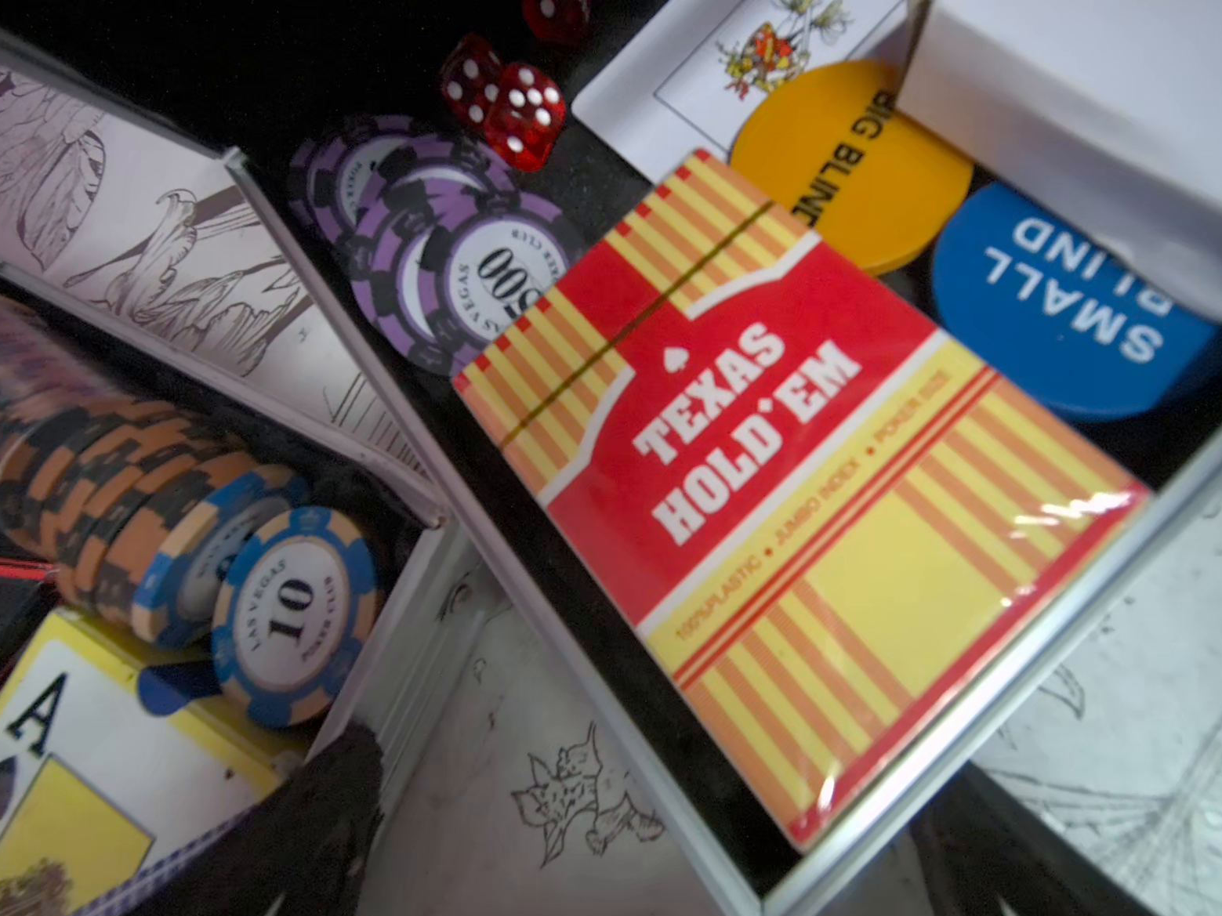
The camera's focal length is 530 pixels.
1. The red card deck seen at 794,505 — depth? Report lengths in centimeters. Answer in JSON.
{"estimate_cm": 7.4}
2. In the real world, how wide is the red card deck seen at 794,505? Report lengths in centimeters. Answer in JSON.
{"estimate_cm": 8.3}
